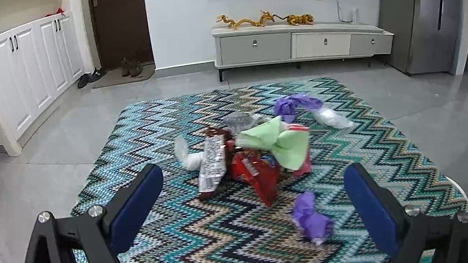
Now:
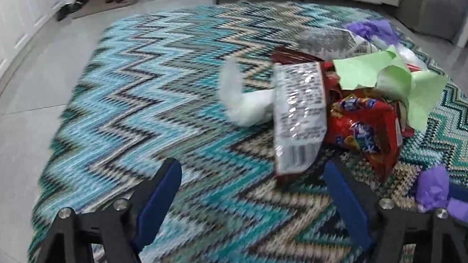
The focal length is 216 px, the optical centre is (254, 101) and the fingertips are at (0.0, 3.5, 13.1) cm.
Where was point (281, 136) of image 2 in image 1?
[202, 173]
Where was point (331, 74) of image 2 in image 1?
[230, 140]
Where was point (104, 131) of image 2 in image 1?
[115, 190]
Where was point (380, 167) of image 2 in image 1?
[262, 192]
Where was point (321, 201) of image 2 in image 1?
[224, 209]
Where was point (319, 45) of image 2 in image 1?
[234, 123]
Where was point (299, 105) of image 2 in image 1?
[210, 157]
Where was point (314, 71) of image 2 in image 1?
[219, 139]
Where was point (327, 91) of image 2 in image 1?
[226, 150]
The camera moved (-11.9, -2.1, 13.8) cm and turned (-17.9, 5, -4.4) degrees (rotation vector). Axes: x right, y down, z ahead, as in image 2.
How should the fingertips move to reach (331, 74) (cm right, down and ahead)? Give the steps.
In image 1: (230, 140)
Lens distortion: small
Without the rotation = (230, 140) rotated by (17.9, -5, 4.4) degrees = (210, 69)
Shift in x = 210 − 331 = -121 px
Pixels from centre = 210 − 254 = -44 px
Depth = (focal length × move right − pixels from centre × move ahead) / shift = (216 × (-11.9) − (-44) × 13.8) / (-121) = (-2570.4 − (-607.2)) / (-121) = -1963.2 / (-121) = 16.2 cm
Right of the camera ≈ 6.1 cm
Down from the camera ≈ -2.1 cm
Offset = (right, down, depth) − fingertips = (6.1, -2.1, 16.2) − (0.0, 3.5, 13.1) = (6.1, -5.6, 3.1) cm
If I closed now, would that point be between the fingertips? no
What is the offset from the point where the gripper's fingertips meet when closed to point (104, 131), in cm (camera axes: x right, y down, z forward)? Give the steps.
In image 1: (115, 190)
Lens distortion: too large to triangulate
Estimated depth ≈ 16.5 cm
Right of the camera ≈ -14.0 cm
Down from the camera ≈ 2.8 cm
Offset = (right, down, depth) − fingertips = (-14.0, 2.8, 16.5) − (0.0, 3.5, 13.1) = (-14.0, -0.7, 3.4) cm
If I closed now, would that point be between the fingertips? no
